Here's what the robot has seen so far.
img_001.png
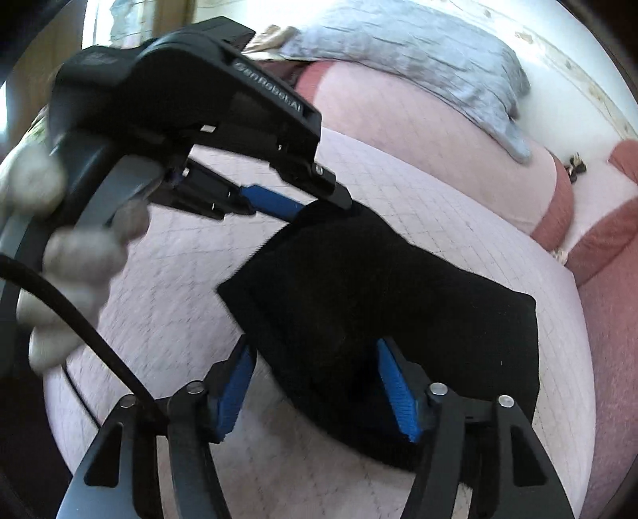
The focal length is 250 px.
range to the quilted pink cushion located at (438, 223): 12 in.
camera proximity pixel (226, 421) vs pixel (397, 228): Pixel (226, 421).
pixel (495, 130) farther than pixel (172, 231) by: 4 in.
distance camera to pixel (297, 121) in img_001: 4 in.
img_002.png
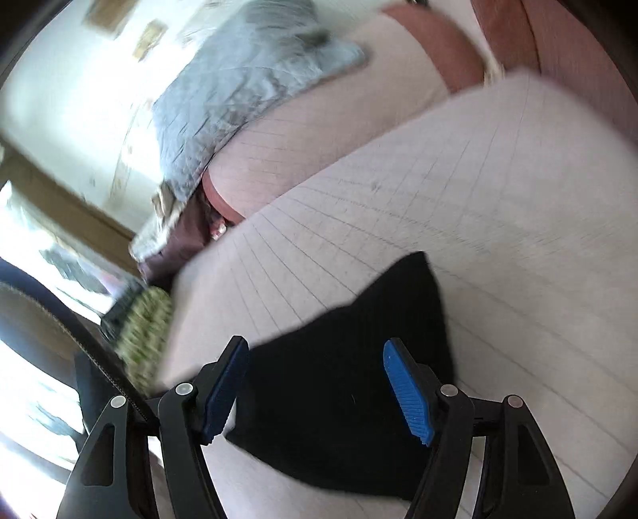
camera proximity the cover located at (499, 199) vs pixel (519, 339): Pixel (519, 339).
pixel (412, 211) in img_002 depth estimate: 10 in.
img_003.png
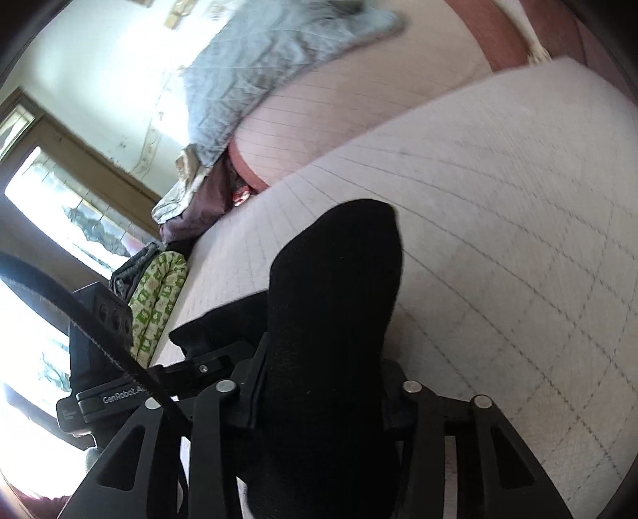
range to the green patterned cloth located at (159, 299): 26 in.
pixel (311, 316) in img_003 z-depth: 4 in.
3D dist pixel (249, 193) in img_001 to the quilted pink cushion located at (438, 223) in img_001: 11 in.
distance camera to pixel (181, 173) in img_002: 24 in.
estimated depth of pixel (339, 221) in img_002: 14 in.
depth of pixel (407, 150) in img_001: 19 in.
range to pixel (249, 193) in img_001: 6 in.
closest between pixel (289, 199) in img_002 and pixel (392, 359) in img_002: Pixel (392, 359) in img_002.
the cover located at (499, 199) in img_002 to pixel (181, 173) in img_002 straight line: 30 in.
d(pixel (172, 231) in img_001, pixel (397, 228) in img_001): 10 in.
